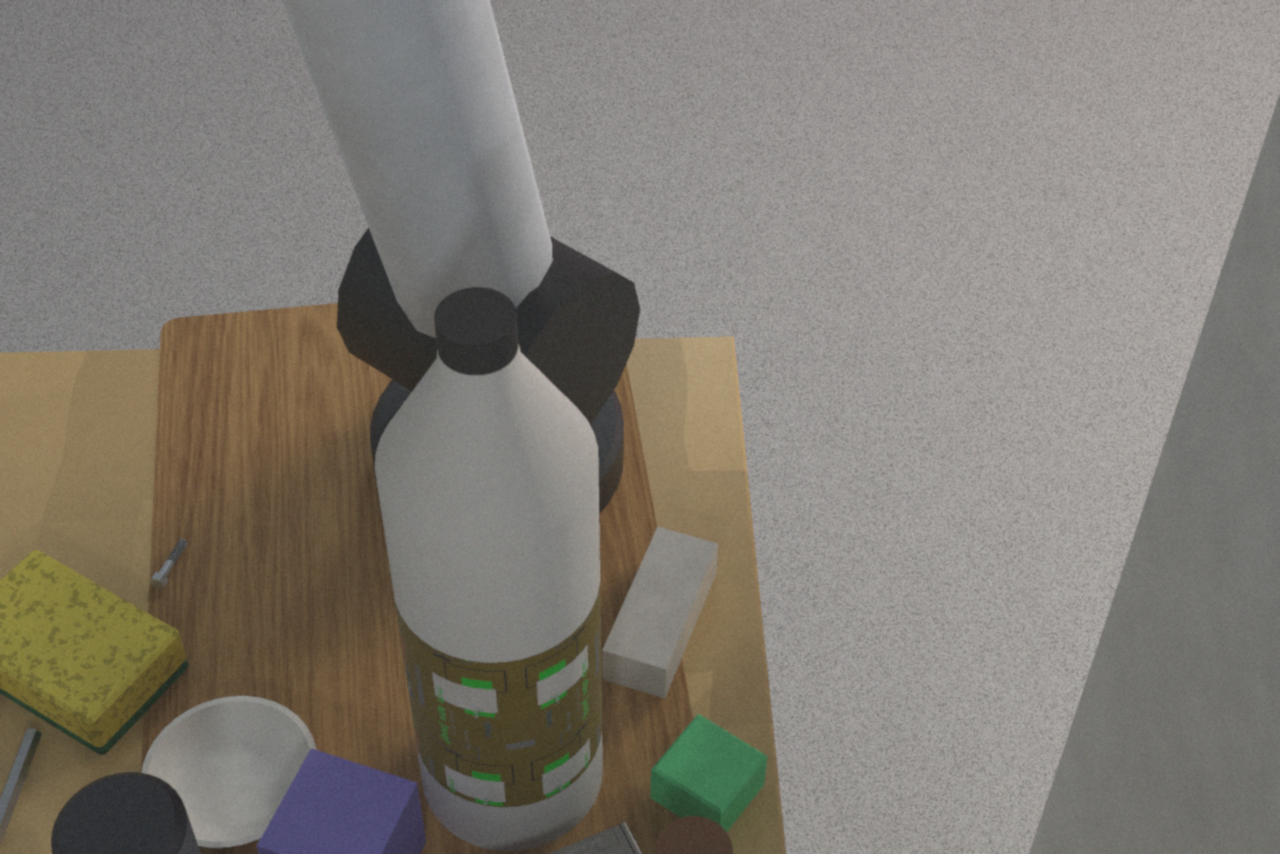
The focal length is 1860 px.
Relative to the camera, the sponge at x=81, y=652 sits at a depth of 91.2 cm.
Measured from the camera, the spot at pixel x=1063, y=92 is 241.2 cm away.
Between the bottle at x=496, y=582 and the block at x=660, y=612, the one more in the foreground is the bottle.
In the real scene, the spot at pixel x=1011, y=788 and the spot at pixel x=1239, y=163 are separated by 98.2 cm, point to point.
